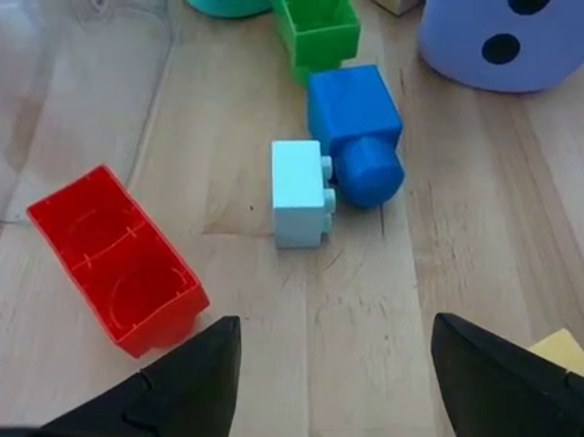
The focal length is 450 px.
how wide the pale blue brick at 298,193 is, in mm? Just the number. 24
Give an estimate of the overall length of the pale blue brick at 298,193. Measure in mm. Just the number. 43
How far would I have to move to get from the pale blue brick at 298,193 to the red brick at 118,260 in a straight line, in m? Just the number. 0.067
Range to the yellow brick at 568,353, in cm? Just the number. 14.1
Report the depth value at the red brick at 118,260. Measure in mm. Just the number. 152
